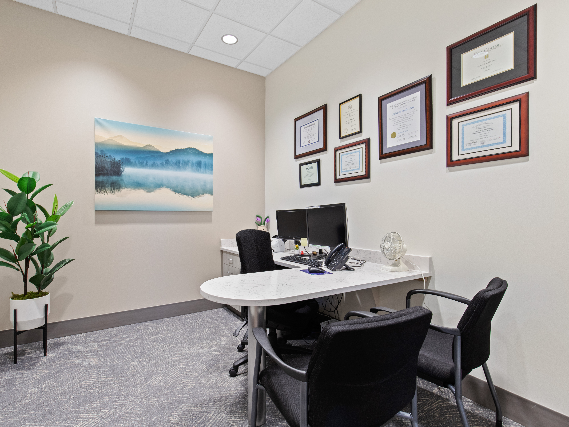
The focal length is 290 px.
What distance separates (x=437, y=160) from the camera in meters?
2.07

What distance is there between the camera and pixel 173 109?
3.36 metres

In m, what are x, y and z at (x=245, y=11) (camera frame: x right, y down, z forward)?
(-0.37, -1.92, 2.72)

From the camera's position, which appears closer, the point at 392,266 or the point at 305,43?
the point at 392,266

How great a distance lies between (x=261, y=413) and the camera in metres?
1.59

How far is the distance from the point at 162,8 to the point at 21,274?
2.82m

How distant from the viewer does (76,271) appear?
2.80 m

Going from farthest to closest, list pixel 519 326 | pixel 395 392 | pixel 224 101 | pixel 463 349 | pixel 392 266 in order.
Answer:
1. pixel 224 101
2. pixel 392 266
3. pixel 519 326
4. pixel 463 349
5. pixel 395 392

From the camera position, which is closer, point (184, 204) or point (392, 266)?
point (392, 266)

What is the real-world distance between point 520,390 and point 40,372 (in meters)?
3.19

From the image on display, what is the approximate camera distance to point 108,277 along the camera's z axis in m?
2.94

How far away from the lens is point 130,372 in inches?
82.5

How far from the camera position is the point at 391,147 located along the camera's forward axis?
7.68 ft

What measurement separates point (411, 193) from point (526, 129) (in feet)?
2.49

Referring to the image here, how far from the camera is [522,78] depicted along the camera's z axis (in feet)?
5.48

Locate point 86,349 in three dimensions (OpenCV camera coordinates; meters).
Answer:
(-1.73, 1.18, 2.43)

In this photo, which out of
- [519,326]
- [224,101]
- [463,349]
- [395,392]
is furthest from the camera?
[224,101]

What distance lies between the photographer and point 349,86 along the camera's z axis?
2751mm

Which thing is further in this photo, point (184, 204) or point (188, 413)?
point (184, 204)

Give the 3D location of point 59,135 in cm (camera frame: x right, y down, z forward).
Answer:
(-221, -77, 274)

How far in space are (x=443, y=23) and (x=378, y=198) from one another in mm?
1318

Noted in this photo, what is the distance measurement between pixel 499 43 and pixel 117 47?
3426 mm

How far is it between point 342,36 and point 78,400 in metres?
3.61
